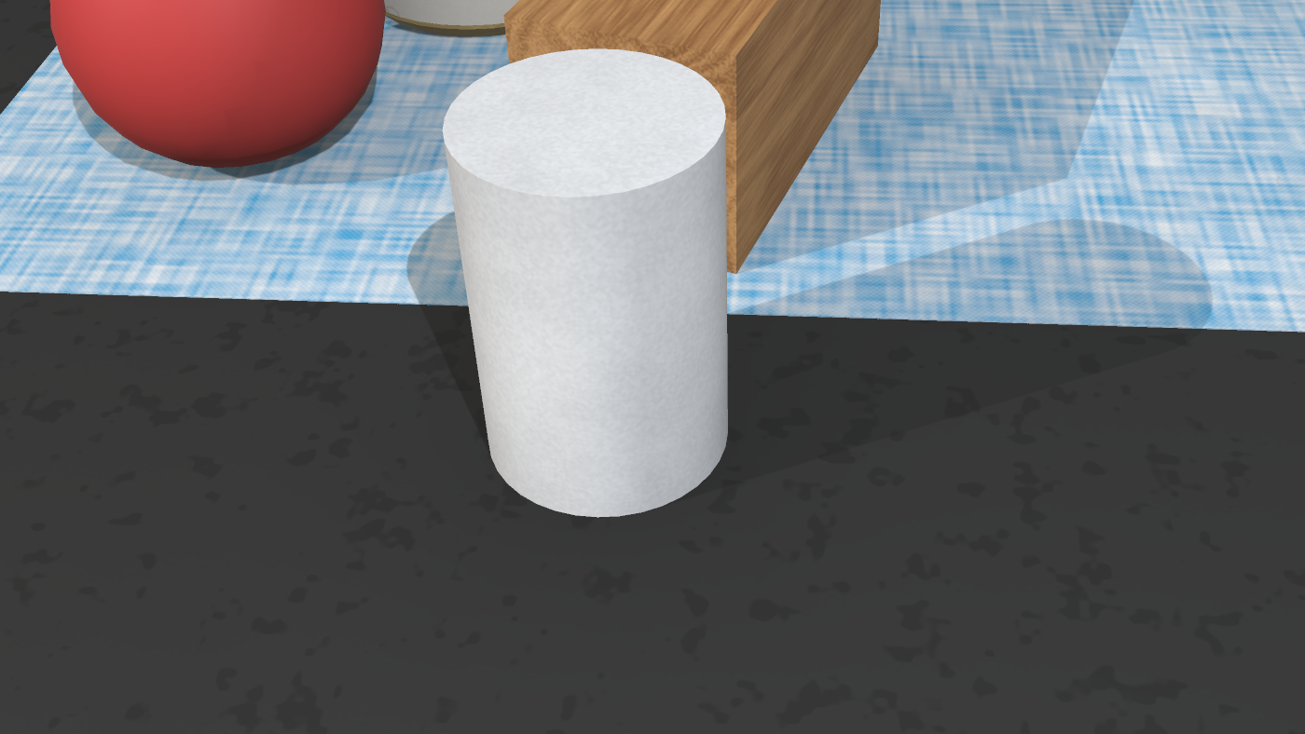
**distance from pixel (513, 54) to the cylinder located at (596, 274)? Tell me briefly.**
Best guess: 3.1 inches.

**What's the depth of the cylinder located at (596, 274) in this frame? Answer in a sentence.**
I'd say 7.8 inches.

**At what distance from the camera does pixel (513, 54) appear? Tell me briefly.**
Roughly 10.3 inches from the viewpoint.

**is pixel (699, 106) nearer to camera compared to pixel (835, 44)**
Yes

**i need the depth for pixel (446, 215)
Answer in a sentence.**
Its depth is about 11.4 inches.

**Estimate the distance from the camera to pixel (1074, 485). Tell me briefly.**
Approximately 9.0 inches.

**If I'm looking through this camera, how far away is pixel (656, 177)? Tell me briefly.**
7.6 inches from the camera.

